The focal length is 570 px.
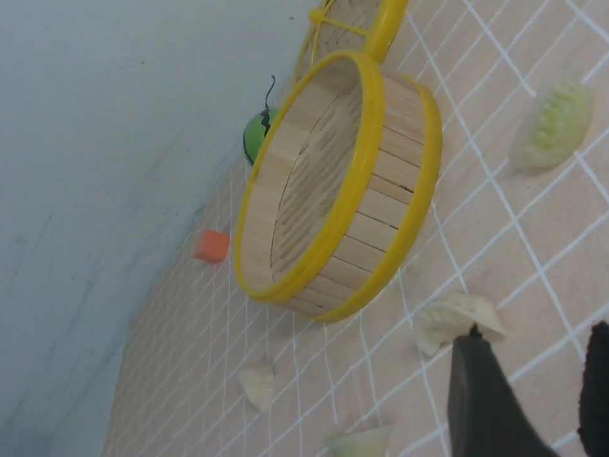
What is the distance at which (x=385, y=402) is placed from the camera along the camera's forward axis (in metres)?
0.384

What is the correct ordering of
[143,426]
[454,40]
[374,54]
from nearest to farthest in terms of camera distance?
1. [454,40]
2. [374,54]
3. [143,426]

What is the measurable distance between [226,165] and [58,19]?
0.315 m

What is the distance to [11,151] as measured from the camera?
0.893 metres

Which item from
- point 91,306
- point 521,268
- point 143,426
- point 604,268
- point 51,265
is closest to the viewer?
point 604,268

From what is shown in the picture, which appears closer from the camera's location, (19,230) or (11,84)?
(11,84)

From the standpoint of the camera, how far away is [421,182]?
415 millimetres

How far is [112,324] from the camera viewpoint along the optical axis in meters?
1.239

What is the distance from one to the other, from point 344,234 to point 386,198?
0.039 meters

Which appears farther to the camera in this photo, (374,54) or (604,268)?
(374,54)

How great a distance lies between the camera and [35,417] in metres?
1.497

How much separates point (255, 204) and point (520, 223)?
12.28 inches

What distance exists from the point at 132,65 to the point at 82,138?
0.156 metres

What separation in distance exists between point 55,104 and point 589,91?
74.3 centimetres

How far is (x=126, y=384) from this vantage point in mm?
1062

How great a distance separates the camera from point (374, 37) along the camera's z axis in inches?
21.79

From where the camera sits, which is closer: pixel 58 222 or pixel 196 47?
pixel 196 47

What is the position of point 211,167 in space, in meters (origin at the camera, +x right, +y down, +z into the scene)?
(-0.152, -0.100, 0.945)

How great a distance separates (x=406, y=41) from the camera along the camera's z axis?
1.741 ft

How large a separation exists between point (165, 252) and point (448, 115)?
761 mm

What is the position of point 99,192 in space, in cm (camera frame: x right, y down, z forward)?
(-34.3, -6.0, 96.9)

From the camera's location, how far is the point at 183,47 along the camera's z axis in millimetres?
793

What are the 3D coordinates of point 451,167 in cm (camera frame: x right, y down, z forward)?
(10.5, -4.3, 41.0)
